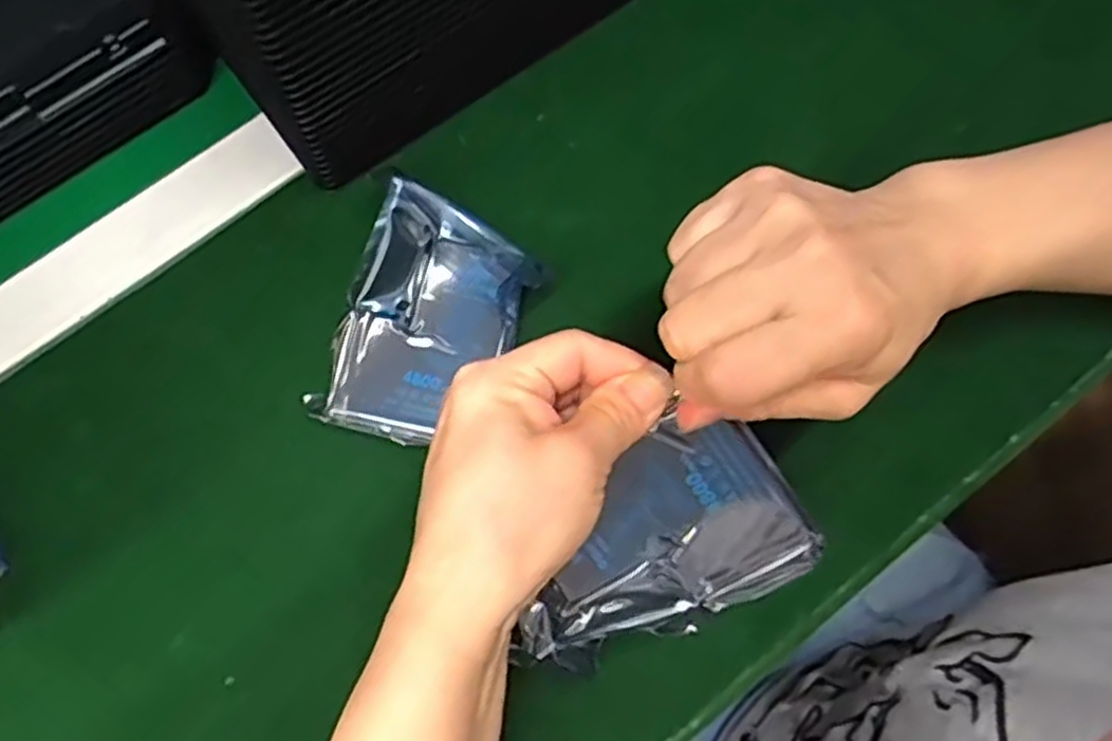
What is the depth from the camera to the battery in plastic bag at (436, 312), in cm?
35.4
